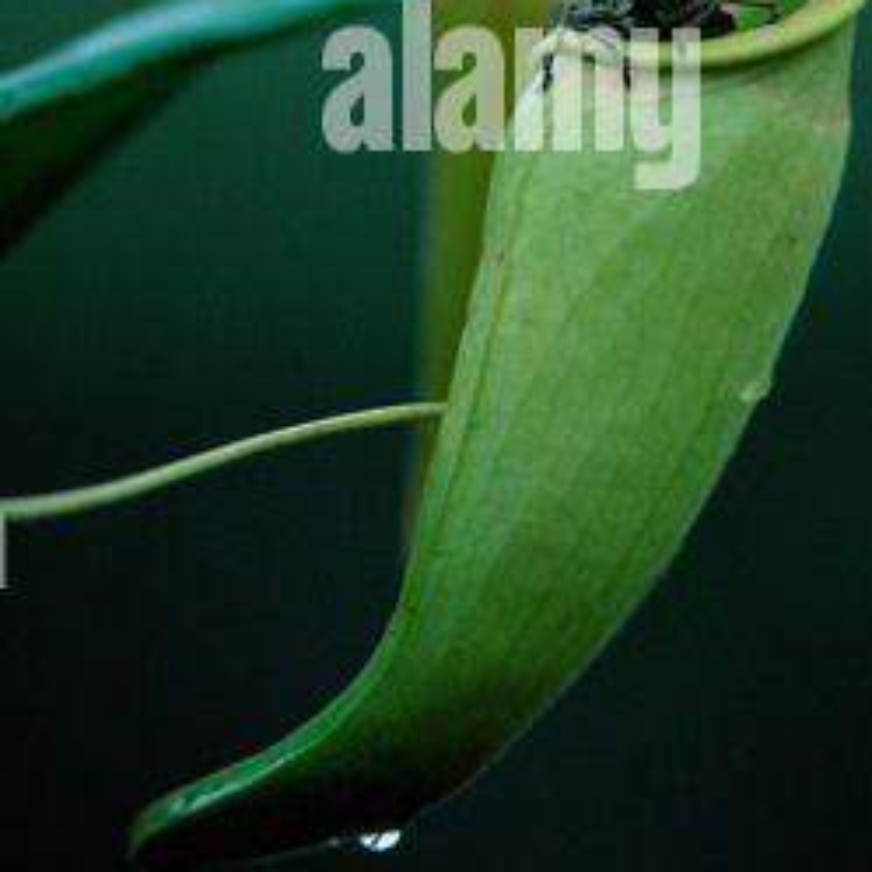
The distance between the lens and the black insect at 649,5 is 237 mm.
